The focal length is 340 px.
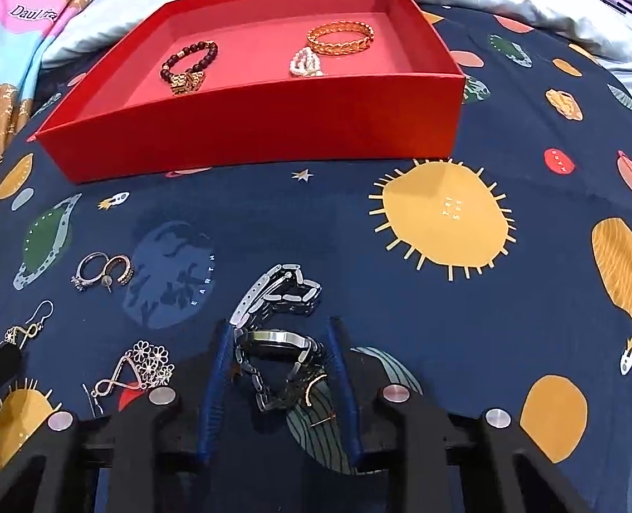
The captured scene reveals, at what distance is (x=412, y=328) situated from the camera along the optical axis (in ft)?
0.415

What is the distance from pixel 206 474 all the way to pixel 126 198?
5.95 inches

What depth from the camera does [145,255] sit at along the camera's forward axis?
0.511 ft

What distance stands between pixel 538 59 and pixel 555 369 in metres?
0.279

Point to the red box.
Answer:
(278,133)

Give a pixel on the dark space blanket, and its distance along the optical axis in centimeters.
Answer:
[445, 317], 12.7 centimeters

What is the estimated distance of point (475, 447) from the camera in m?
0.068

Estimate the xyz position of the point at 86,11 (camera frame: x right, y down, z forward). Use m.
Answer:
(-0.393, -0.438, 0.391)

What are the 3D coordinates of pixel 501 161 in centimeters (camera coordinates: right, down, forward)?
(10.3, -5.1, 16.4)

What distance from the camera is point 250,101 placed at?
0.141m

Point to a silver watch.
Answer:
(275, 345)

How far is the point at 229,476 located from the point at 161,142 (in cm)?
16.0

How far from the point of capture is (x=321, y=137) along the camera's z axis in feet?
0.522

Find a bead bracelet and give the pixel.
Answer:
(191,61)

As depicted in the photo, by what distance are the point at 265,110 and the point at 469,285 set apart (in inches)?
4.59

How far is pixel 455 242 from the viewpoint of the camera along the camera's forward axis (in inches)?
5.60

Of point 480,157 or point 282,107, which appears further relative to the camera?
point 480,157

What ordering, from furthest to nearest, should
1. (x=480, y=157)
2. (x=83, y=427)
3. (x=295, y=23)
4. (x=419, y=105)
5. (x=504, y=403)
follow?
(x=295, y=23) → (x=480, y=157) → (x=419, y=105) → (x=504, y=403) → (x=83, y=427)

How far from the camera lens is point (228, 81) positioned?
0.234 m

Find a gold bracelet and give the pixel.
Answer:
[340,38]

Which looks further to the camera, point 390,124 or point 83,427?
point 390,124

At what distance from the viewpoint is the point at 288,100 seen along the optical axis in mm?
140
